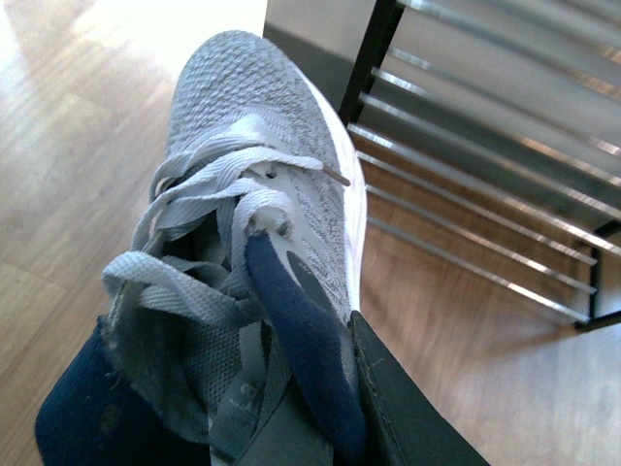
quick check: pixel 310,326 or pixel 580,388 closer to cam?
A) pixel 310,326 B) pixel 580,388
=> A) pixel 310,326
distance camera pixel 44,227
A) 44 in B) 21 in C) 10 in
=> B) 21 in
Does pixel 460,264 sit beyond the 12 in mark from the camera?
A) Yes B) No
=> A) Yes
How far off is pixel 561,294 from whoever took this picture?
A) 15 in B) 25 in
=> B) 25 in
Find the distance between pixel 58,328 and the camera.
A) 76 in B) 38 in C) 19 in D) 152 in
=> C) 19 in
Distance of pixel 123,364 from the lens?
A) 8 in B) 32 in C) 16 in D) 4 in
=> D) 4 in
